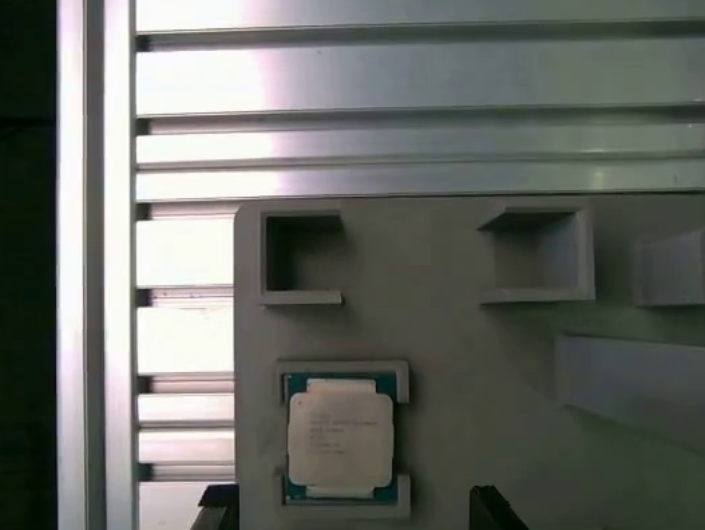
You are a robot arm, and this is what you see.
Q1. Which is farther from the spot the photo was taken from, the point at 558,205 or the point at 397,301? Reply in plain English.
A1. The more distant is the point at 397,301.

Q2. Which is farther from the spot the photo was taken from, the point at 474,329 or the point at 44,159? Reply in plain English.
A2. The more distant is the point at 44,159.

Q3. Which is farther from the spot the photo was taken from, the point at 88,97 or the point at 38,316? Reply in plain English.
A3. The more distant is the point at 38,316.

